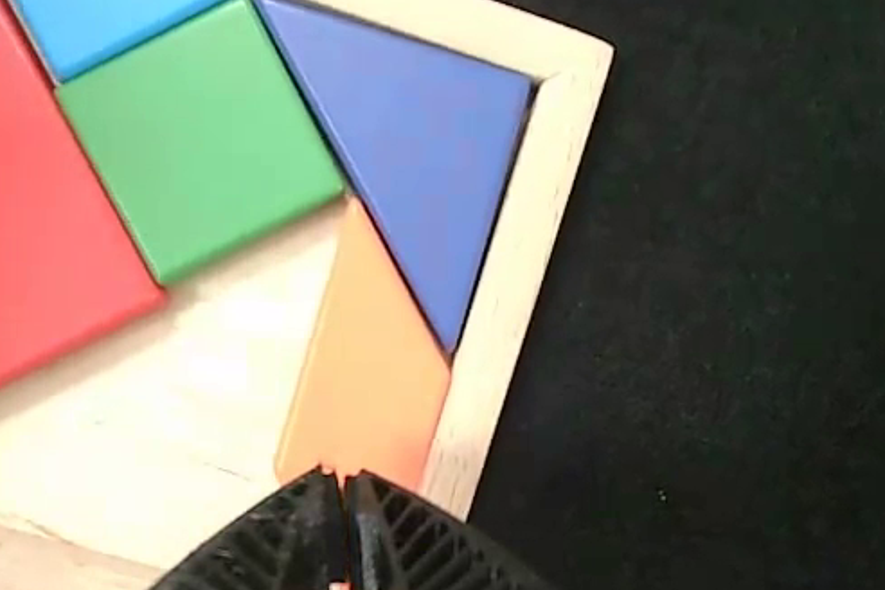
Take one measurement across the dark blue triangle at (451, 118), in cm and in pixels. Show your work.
True size ≈ 3.6 cm
Edges: (348, 175), (528, 77)
Apparent size = √((528 - 348)² + (175 - 77)²) = 205 px
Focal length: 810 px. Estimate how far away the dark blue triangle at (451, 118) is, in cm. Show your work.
Distance from the camera = focal length × true size / apparent size = 810 × 3.6 / 205 = 14.2 cm
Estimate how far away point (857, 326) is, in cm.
15.5
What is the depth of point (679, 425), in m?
0.155
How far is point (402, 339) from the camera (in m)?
0.144
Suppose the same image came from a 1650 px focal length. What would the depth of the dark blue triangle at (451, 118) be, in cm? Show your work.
Distance from the camera = focal length × true size / apparent size = 1650 × 3.6 / 205 = 29.0 cm
